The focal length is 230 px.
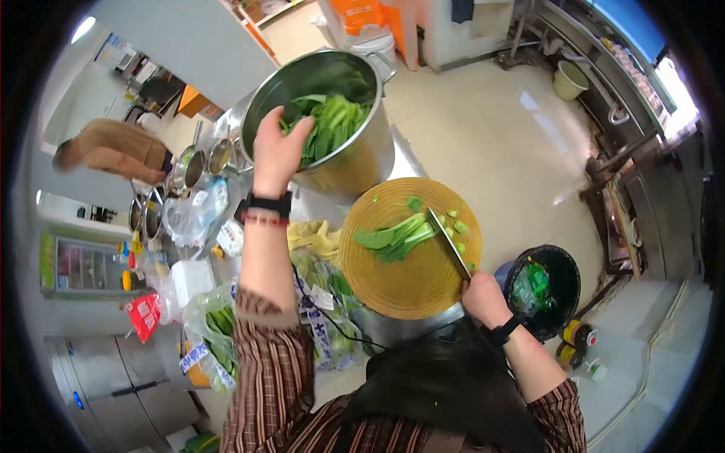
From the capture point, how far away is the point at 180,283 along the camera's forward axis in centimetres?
60.4

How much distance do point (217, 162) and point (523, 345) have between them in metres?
1.113

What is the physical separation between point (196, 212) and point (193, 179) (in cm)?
38.6

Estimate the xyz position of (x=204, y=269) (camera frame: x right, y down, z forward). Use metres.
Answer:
(-0.597, 0.139, 0.695)

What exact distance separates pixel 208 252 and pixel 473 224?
0.949 metres

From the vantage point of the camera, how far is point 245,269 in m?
0.278

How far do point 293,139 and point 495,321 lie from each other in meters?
0.435

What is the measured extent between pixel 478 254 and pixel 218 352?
719 millimetres

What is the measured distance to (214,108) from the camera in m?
1.396

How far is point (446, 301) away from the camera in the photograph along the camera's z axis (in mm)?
511

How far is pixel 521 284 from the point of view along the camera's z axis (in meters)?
0.966

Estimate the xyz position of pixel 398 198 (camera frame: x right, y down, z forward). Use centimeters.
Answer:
(8.0, -8.0, 55.7)

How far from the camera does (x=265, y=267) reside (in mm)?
286

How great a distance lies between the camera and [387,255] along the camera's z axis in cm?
52.9

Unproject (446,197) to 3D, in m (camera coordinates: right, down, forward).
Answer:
(0.197, -0.085, 0.541)

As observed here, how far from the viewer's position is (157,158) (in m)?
1.030

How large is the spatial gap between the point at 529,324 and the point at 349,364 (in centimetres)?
84.7

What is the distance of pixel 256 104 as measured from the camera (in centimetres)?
43.6
